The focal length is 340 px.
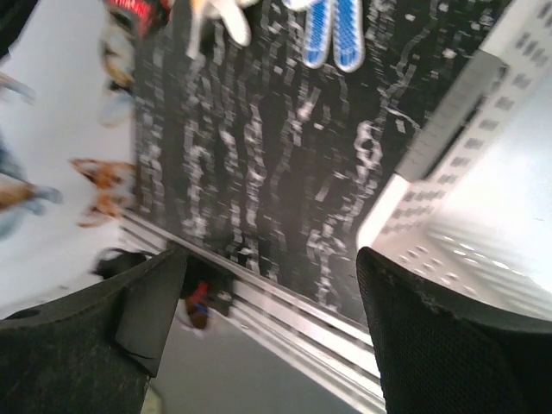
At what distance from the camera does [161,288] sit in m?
0.118

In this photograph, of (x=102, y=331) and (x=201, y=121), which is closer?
(x=102, y=331)

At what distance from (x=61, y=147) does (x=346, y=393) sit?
0.664 m

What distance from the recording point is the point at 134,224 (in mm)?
728

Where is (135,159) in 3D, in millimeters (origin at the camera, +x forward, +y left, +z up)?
(691, 289, 104)

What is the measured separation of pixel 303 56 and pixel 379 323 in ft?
1.049

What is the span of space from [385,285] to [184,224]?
0.505m

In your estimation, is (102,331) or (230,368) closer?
(102,331)

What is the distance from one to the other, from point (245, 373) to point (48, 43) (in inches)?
26.37

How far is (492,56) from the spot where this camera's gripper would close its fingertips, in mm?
155

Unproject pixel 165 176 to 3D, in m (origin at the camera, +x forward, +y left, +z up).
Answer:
(0.608, 0.201, 0.062)

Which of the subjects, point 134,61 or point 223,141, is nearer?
point 223,141

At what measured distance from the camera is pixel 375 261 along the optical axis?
124mm

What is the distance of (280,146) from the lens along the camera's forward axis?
40.0 centimetres

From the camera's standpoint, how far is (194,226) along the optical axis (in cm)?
55.6

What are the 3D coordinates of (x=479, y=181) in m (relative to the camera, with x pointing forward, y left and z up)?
(0.256, -0.155, 0.022)

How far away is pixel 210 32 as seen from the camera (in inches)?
18.67

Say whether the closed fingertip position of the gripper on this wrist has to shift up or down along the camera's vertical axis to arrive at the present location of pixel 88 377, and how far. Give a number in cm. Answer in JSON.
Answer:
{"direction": "down", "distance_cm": 1.7}

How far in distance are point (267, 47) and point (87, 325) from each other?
1.293 ft

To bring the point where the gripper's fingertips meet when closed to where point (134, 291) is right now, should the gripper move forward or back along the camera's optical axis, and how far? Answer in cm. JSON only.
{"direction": "back", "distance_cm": 5.3}

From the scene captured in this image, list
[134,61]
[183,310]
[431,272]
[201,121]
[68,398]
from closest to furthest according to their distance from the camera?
[68,398]
[431,272]
[201,121]
[183,310]
[134,61]

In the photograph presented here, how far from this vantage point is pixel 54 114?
25.22 inches

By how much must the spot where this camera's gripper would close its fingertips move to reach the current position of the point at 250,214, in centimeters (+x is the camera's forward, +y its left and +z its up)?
(30.4, 3.2, 1.5)

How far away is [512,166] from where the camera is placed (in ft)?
0.785

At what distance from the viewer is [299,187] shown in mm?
386

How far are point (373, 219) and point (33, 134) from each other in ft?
2.186

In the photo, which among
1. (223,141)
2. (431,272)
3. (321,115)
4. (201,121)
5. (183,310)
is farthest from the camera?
(183,310)
